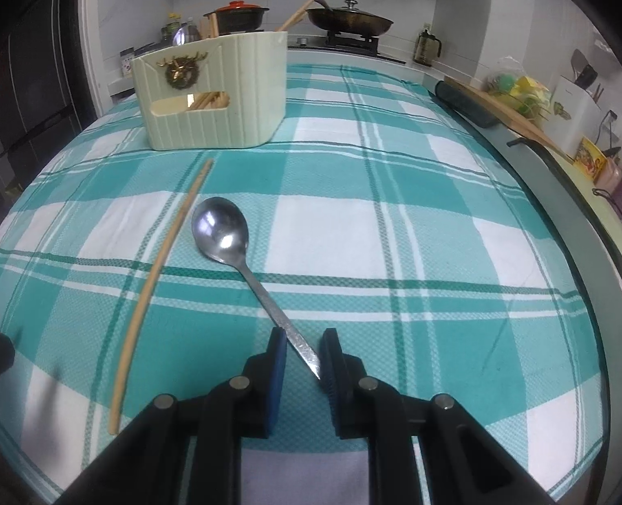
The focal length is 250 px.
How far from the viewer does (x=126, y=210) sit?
174 mm

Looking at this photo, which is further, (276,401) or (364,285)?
(364,285)

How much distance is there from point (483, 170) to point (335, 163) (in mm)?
218

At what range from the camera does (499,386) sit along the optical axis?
104mm

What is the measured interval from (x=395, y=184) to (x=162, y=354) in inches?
8.75

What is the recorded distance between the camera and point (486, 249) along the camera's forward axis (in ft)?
0.570

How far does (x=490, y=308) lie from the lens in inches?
5.46

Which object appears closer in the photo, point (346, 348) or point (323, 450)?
point (323, 450)

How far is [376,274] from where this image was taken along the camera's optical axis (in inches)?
5.95

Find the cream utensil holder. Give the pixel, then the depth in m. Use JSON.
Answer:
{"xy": [214, 96], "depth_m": 0.202}

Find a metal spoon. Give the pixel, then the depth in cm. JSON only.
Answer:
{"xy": [221, 231], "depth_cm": 14.5}

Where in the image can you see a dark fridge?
(27, 88)

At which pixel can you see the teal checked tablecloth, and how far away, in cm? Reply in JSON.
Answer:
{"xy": [390, 231], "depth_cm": 17.5}

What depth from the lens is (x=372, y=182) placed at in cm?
21.2

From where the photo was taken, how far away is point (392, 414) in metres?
0.059

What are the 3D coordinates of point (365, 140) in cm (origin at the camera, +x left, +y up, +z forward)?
(-6.4, 13.1, 26.7)

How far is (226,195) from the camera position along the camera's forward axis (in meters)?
0.188

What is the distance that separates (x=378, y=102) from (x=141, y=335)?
47.4cm

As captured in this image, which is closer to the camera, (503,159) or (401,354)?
(401,354)

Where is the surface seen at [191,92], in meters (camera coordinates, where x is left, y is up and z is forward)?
(0.111, 0.156, 0.184)

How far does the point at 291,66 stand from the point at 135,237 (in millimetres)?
629
